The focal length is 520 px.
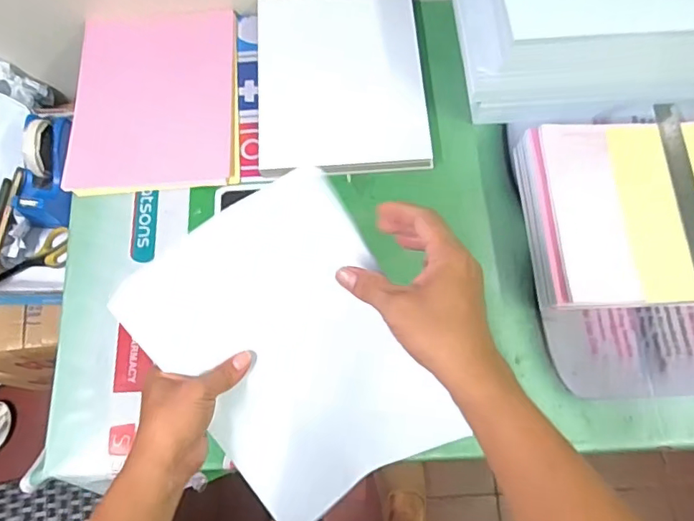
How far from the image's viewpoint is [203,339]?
0.470 m

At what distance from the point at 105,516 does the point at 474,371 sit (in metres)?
0.281

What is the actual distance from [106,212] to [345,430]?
0.403 m

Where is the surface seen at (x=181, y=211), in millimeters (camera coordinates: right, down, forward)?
(-211, -62, 656)

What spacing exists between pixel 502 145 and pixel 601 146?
117mm

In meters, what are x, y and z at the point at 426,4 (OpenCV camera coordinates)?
(0.110, -0.357, 0.746)

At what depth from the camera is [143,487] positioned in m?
0.382

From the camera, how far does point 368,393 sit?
0.517 m

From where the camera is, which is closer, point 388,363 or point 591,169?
point 388,363

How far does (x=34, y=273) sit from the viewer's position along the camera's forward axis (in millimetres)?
791

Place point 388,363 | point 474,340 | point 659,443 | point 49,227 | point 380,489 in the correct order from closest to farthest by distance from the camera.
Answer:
point 474,340
point 388,363
point 659,443
point 49,227
point 380,489

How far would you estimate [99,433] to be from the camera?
57.3cm

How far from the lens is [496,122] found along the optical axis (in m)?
0.694

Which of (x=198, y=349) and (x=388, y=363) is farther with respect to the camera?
(x=388, y=363)

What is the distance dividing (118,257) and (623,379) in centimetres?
60.2

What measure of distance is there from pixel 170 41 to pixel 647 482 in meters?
1.372

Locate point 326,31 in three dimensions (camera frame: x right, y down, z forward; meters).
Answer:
(-0.029, -0.315, 0.727)

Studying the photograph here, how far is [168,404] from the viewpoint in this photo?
41.1 centimetres

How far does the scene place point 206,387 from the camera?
1.389 ft

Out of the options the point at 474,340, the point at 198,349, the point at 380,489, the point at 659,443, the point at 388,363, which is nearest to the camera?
the point at 474,340

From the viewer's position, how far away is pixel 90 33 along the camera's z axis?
0.711m

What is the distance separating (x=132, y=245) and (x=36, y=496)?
47.7 centimetres
